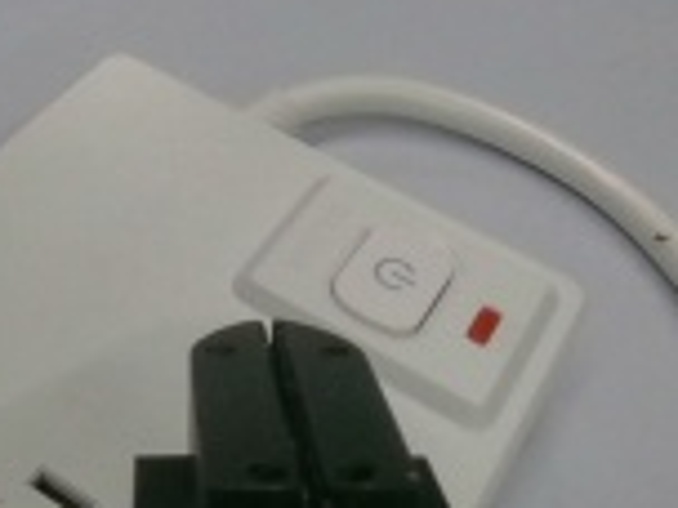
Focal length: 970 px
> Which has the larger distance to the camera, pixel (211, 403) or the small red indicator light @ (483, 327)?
small red indicator light @ (483, 327)
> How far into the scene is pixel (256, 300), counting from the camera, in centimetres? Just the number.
13.1
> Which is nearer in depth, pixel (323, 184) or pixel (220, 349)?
pixel (220, 349)
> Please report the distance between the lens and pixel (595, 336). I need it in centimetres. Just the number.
17.3
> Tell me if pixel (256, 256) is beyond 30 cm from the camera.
No.
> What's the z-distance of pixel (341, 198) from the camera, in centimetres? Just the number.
14.5
